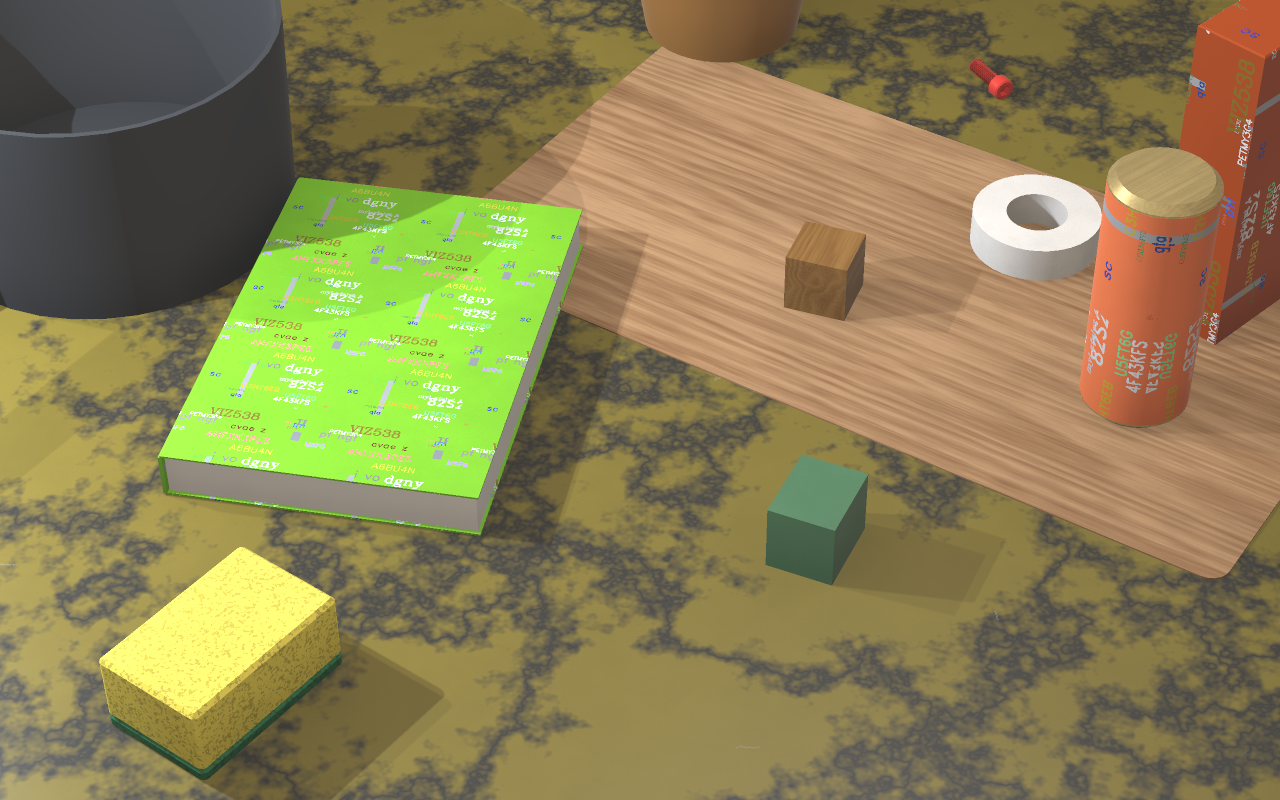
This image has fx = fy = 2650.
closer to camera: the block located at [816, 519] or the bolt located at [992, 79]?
the block
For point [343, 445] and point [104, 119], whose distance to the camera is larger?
point [104, 119]
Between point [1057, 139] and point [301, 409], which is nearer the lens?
point [301, 409]
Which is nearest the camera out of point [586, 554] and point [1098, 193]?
point [586, 554]
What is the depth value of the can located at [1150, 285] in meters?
1.22 m
